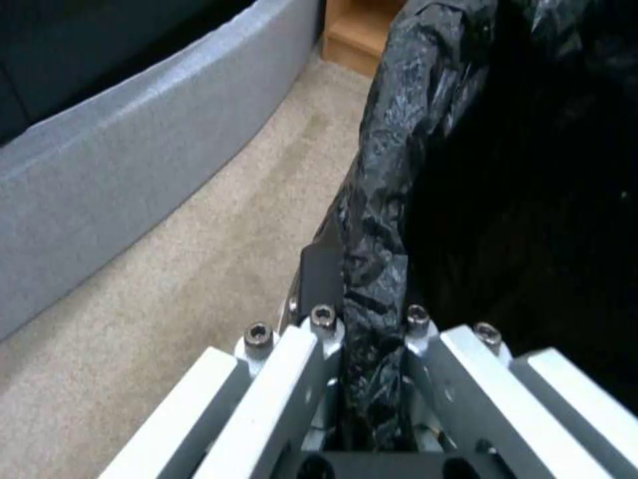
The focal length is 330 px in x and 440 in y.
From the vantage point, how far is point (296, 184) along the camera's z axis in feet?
2.156

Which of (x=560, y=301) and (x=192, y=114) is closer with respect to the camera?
(x=560, y=301)

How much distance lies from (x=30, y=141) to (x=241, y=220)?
0.301 meters

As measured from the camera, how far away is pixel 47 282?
446mm

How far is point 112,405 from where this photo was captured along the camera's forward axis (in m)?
0.414

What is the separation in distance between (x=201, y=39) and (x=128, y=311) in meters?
0.351

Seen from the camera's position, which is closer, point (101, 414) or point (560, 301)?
point (560, 301)

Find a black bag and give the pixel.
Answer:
(426,132)

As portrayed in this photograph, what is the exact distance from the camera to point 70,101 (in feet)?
1.379

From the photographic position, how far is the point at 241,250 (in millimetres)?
562

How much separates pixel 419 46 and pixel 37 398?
0.529 meters

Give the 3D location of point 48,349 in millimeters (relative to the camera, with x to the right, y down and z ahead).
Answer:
(-368, 113, 437)

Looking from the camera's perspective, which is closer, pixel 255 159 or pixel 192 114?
pixel 192 114

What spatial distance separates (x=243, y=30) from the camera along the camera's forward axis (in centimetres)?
59.0

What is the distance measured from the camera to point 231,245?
566 millimetres

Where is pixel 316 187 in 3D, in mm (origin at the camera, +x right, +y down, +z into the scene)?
(-1, -79, 659)

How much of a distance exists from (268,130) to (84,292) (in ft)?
1.390

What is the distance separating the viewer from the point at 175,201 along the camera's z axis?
0.581 meters
